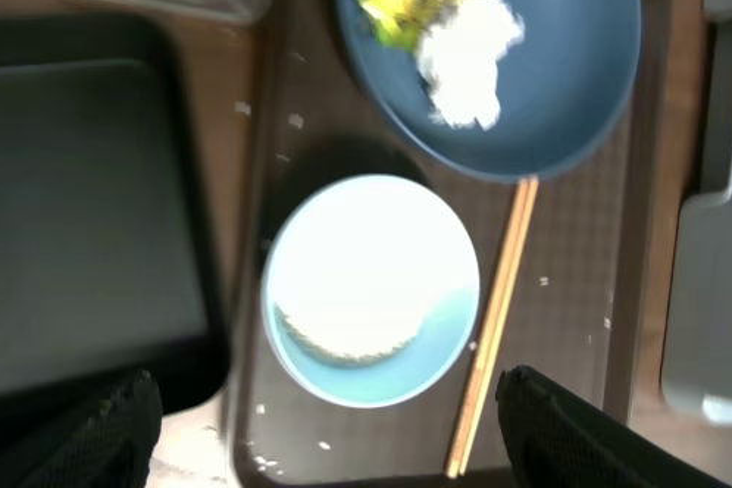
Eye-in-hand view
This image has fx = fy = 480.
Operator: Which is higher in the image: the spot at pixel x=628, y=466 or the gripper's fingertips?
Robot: The gripper's fingertips
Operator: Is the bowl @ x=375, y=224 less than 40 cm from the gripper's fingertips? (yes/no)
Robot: Yes
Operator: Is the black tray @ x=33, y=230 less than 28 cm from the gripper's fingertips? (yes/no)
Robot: Yes
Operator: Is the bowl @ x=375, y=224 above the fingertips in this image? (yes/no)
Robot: Yes
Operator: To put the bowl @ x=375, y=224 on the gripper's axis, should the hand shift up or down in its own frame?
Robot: Down
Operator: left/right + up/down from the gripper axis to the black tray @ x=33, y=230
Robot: 14.6 cm to the left / 3.5 cm down
